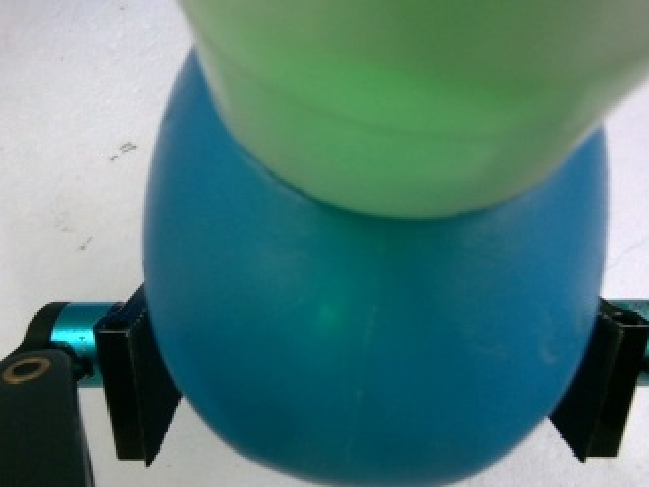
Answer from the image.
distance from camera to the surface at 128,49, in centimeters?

26.5 cm

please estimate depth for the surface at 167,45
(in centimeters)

26.7 cm

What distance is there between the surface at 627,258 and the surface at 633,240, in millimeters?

11 mm

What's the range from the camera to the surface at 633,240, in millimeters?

226 mm

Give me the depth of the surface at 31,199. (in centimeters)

22.3 cm

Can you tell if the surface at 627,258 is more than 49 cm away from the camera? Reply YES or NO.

NO

